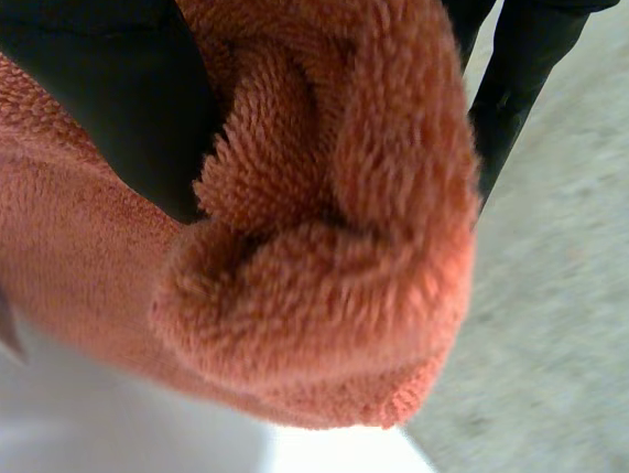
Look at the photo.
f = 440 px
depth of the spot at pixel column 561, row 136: 0.527m
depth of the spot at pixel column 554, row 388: 0.477m
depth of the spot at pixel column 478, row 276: 0.532m
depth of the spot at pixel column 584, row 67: 0.532m
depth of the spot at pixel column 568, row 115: 0.529m
